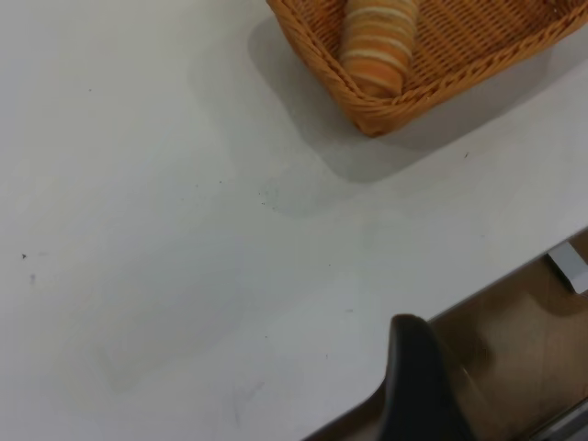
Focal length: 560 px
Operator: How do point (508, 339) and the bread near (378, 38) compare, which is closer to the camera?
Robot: the bread near (378, 38)
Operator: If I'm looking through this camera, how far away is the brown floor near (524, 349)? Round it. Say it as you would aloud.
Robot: one hundred fifteen centimetres
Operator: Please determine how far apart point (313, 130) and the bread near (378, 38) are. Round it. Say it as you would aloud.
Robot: nine centimetres
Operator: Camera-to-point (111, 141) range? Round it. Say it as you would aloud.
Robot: forty-seven centimetres
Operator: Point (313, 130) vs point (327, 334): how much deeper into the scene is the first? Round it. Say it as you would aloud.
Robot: nine centimetres
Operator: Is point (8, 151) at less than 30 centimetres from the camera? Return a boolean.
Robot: false
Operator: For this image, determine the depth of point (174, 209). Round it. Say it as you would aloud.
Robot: forty-four centimetres
